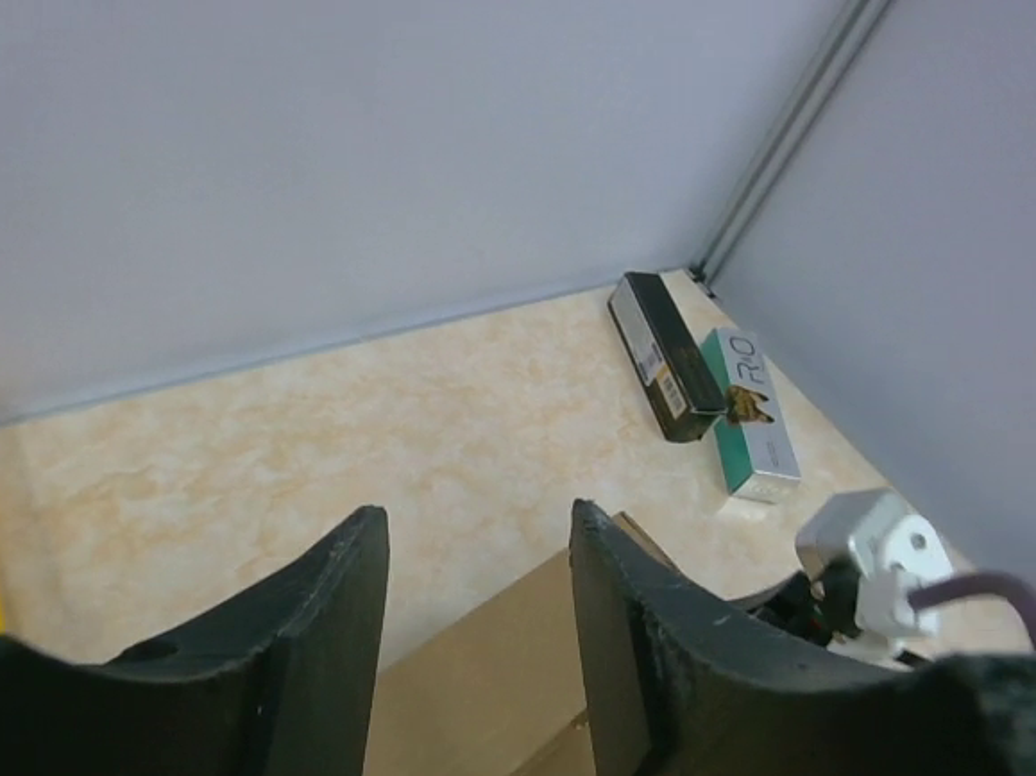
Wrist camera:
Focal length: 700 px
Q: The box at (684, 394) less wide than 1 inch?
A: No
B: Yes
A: A
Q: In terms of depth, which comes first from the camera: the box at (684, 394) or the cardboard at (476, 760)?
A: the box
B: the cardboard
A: B
